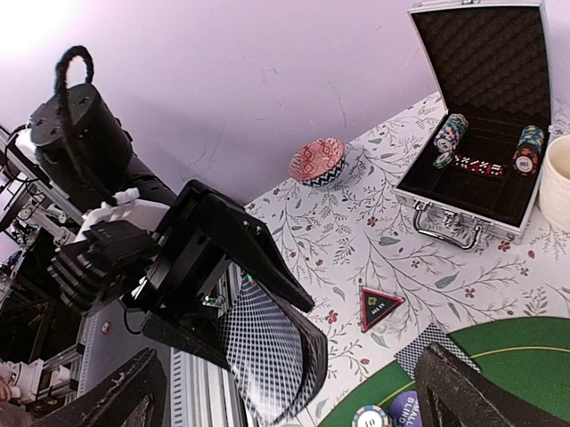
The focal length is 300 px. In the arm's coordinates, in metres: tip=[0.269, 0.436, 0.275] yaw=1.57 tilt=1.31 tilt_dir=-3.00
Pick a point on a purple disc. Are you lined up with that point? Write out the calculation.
Purple disc: pixel (404, 408)
Going straight down, the gripper lands at: (411, 422)
Error right in the image ≈ -0.004 m
Error up in the image ≈ 0.017 m
Image right, in the arm's axes = (cos(yaw), sin(yaw)) = (cos(1.57), sin(1.57)) = (0.001, 1.000)
Image up, in the arm's axes = (-sin(yaw), cos(yaw)) = (-1.000, 0.001)
Move = error right × image right + error up × image up = -0.004 × (0.001, 1.000) + 0.017 × (-1.000, 0.001) = (-0.017, -0.004) m
New position = tip + move = (0.269, 0.436) + (-0.017, -0.004) = (0.252, 0.432) m
Distance to move = √((-0.017)² + (-0.004)²) = 0.017 m
Lined up (within 0.02 m)? 0.017 < 0.02, so yes
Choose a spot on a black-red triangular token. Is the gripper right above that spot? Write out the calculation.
Black-red triangular token: pixel (377, 304)
Going straight down, the gripper lands at: (411, 422)
Error right in the image ≈ -0.013 m
Error up in the image ≈ 0.155 m
Image right, in the arm's axes = (cos(yaw), sin(yaw)) = (cos(1.57), sin(1.57)) = (0.001, 1.000)
Image up, in the arm's axes = (-sin(yaw), cos(yaw)) = (-1.000, 0.001)
Move = error right × image right + error up × image up = -0.013 × (0.001, 1.000) + 0.155 × (-1.000, 0.001) = (-0.155, -0.013) m
New position = tip + move = (0.269, 0.436) + (-0.155, -0.013) = (0.114, 0.423) m
Distance to move = √((-0.155)² + (-0.013)²) = 0.156 m
Lined up (within 0.02 m)? 0.156 ≥ 0.02, so no
